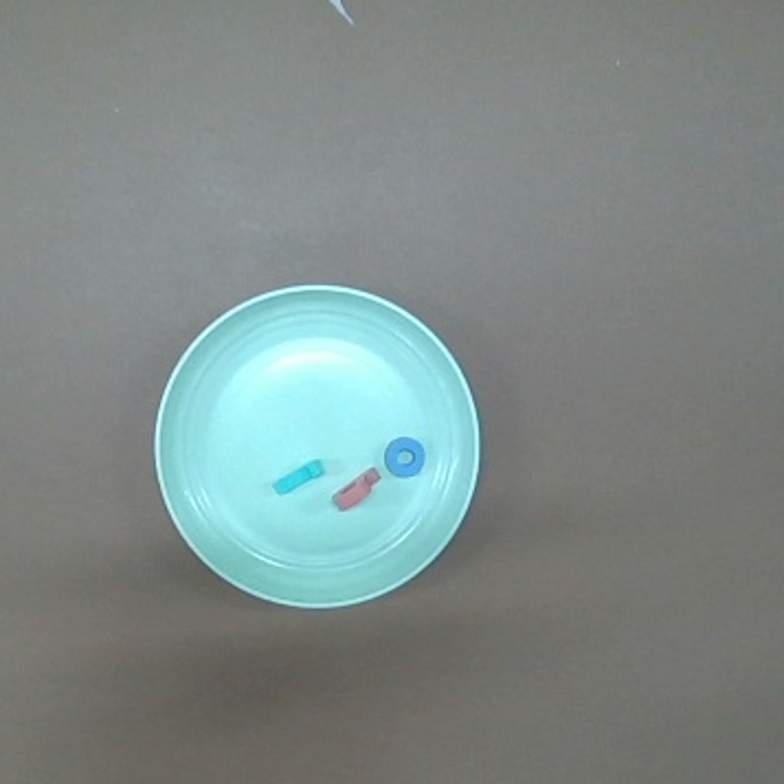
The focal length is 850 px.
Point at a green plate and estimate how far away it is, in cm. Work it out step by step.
Location: (321, 374)
Edge pixels: (157, 446), (479, 446)
Span in the image = 479 - 157 = 322 px
True span ≈ 19.6 cm
Depth = focal length · true span / span in the image = 850 · 19.6 / 322 = 51.7 cm
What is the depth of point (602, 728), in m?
0.575
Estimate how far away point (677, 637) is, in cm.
56.5
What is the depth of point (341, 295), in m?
0.503
